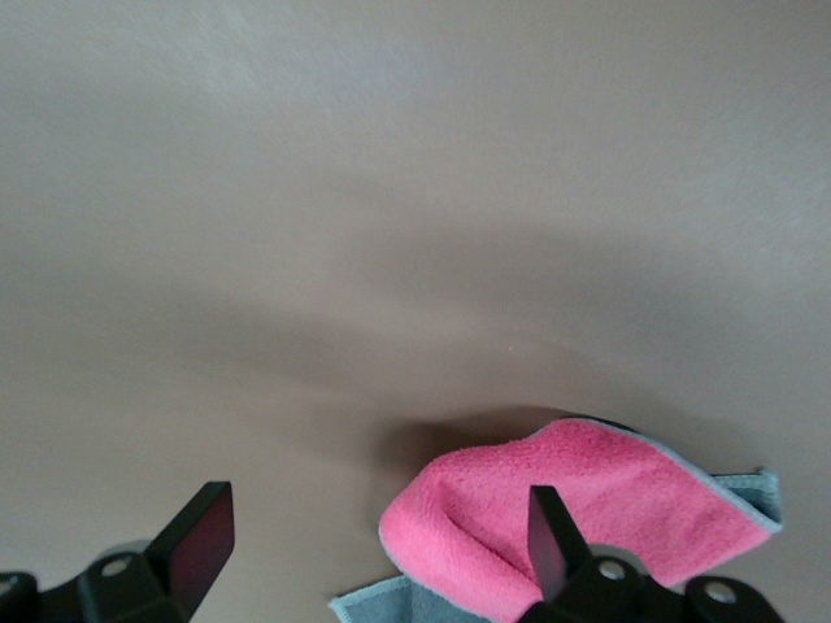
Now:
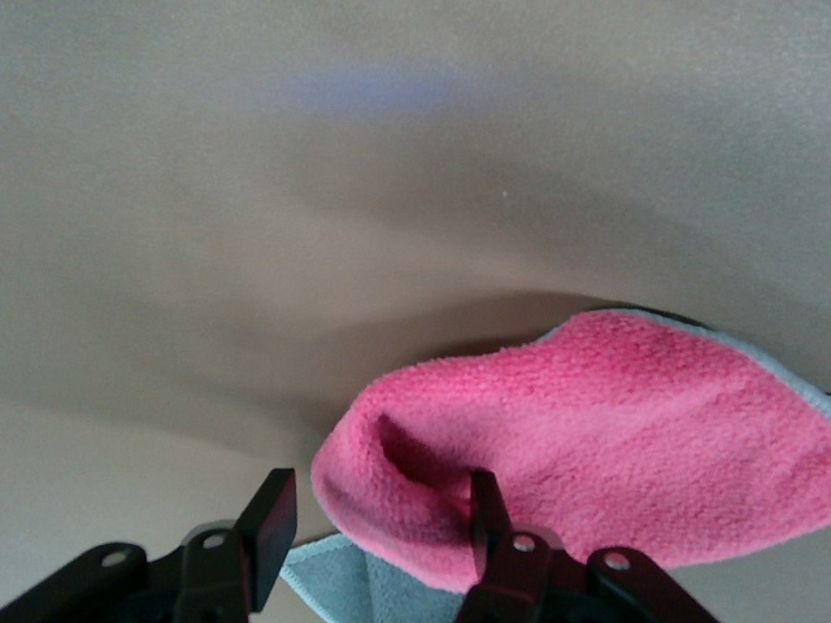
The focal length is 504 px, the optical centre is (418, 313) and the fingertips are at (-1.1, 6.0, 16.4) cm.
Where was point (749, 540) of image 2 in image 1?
[672, 574]
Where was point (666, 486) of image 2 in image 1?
[617, 537]
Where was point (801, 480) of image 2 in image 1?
[700, 532]
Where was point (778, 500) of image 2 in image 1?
[687, 545]
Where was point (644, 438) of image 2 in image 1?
[600, 502]
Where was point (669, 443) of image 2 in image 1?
[615, 506]
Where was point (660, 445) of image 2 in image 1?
[610, 508]
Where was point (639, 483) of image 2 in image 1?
[599, 536]
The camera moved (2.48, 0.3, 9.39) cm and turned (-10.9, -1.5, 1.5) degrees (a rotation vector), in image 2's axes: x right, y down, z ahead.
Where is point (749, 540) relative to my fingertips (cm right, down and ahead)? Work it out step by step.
Match in image 1: (672, 574)
Lens distortion: small
With the camera's turn undone = (672, 574) rotated by (10.9, 1.5, -1.5) degrees = (674, 458)
Parallax in y = 458 - 540 = -82 px
Pixels from centre = 458 - 313 = 145 px
Depth = (focal length * move down - pixels from centre * move ahead) / parallax = (504 * 0.3 - 145 * 9.39) / (-82) = (151.2 - 1361.55) / (-82) = -1210.35 / (-82) = 14.8 cm
Right of the camera ≈ 9.8 cm
Down from the camera ≈ 6.8 cm
Offset = (right, down, depth) - fingertips = (9.8, 6.8, 14.8) - (-1.1, 6.0, 16.4) = (10.9, 0.8, -1.6) cm
Between the fingers? no
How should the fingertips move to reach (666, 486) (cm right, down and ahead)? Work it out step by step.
Match in image 1: (617, 537)
Lens distortion: small
With the camera's turn undone = (617, 537) rotated by (10.9, 1.5, -1.5) degrees = (624, 427)
Parallax in y = 427 - 486 = -59 px
Pixels from centre = 427 - 313 = 114 px
Depth = (focal length * move down - pixels from centre * move ahead) / parallax = (504 * 0.3 - 114 * 9.39) / (-59) = (151.2 - 1070.46) / (-59) = -919.26 / (-59) = 15.6 cm
Right of the camera = (x - centre x) * depth / focal length = (666 - 418) * 15.6 / 504 = 7.7 cm
Down from the camera = (y - centre y) * depth / focal length = (486 - 313) * 15.6 / 504 = 5.4 cm
Offset = (right, down, depth) - fingertips = (7.7, 5.4, 15.6) - (-1.1, 6.0, 16.4) = (8.8, -0.6, -0.8) cm
Between the fingers? no
